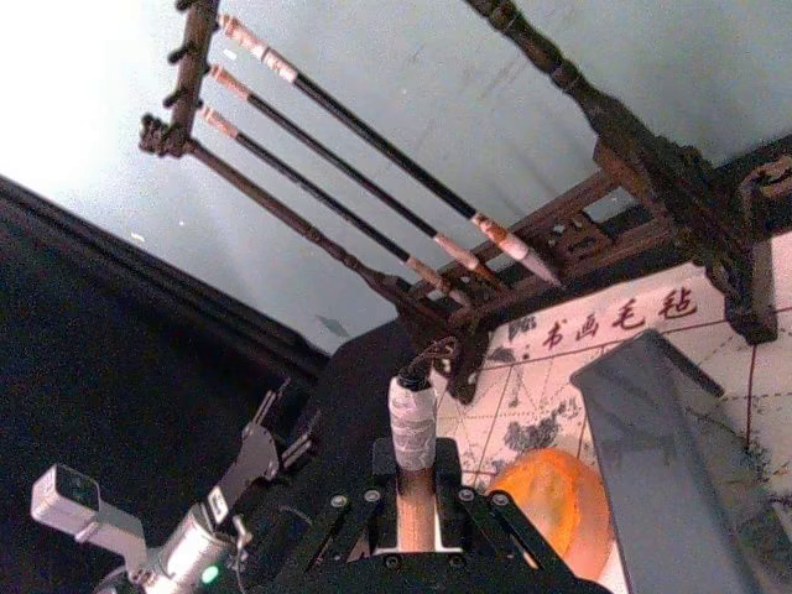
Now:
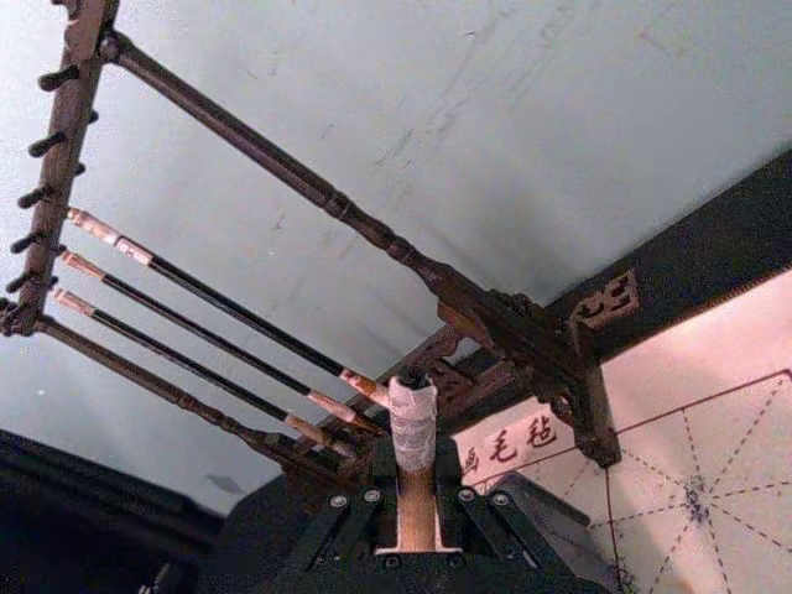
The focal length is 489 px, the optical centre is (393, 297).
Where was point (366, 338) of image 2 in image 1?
[491, 194]
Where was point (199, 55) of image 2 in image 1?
out of view
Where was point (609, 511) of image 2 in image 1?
[749, 387]
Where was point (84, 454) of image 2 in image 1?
[214, 284]
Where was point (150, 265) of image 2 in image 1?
[294, 83]
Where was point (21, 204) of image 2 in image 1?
[178, 7]
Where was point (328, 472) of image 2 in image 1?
[439, 319]
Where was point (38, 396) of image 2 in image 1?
[180, 227]
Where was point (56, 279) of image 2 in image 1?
[201, 101]
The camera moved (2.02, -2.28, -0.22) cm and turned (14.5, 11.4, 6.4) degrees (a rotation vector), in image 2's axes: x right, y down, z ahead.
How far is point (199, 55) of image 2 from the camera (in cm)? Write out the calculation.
In image 1: out of view, so can't triangulate
Estimated depth ≈ 31.8 cm
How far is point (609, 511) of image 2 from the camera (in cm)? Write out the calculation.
In image 1: (749, 387)
Lens distortion: small
Corrected for the turn = (749, 387) rotated by (-14.5, -11.4, -6.4) degrees = (649, 470)
Disparity in y = 470 - 511 = -41 px
Pixels from centre = 470 - 297 = 173 px
Depth = (focal length × move down - pixels from centre × move ahead) / disparity = (489 × (-2.28) - 173 × (-0.22)) / (-41) = (-1114.92 - (-38.06)) / (-41) = -1076.86 / (-41) = 26.3 cm
